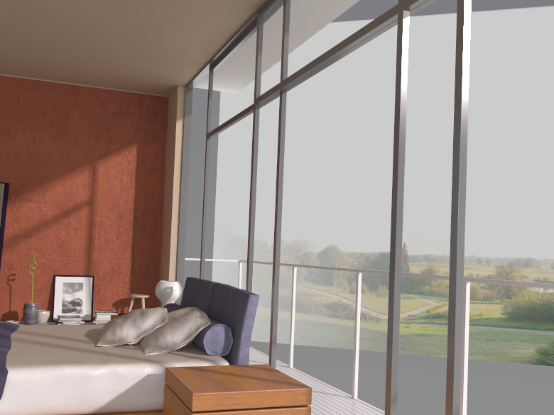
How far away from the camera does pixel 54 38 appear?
20.2 feet

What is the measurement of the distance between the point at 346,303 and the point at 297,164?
5.81 metres

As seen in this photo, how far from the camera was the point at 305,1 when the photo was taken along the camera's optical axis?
4.98 m

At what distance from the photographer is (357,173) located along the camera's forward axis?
950 inches

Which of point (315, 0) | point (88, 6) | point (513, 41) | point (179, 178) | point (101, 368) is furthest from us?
point (513, 41)

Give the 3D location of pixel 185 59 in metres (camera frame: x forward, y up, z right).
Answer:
(6.61, 1.54, -0.95)

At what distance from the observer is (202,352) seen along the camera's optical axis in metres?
3.78

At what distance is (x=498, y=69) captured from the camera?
74.7ft

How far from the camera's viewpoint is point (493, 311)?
22118 mm

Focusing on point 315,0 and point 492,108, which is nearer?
point 315,0

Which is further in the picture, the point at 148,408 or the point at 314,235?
the point at 314,235

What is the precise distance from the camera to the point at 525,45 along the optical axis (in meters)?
22.5

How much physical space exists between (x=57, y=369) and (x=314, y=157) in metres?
21.9

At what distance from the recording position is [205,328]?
12.2ft

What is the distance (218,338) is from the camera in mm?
3672

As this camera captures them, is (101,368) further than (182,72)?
No

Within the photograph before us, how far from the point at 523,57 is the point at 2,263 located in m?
20.3

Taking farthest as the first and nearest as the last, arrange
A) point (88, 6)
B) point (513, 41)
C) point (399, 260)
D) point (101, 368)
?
1. point (513, 41)
2. point (88, 6)
3. point (101, 368)
4. point (399, 260)

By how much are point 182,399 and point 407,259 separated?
831 inches

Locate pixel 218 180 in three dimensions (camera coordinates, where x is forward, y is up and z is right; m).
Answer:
(26.02, 1.10, -2.41)

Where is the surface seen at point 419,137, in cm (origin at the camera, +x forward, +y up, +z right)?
(2350, 260, 532)

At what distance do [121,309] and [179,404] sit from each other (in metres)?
5.16

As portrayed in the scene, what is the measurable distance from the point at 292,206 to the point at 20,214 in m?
17.8
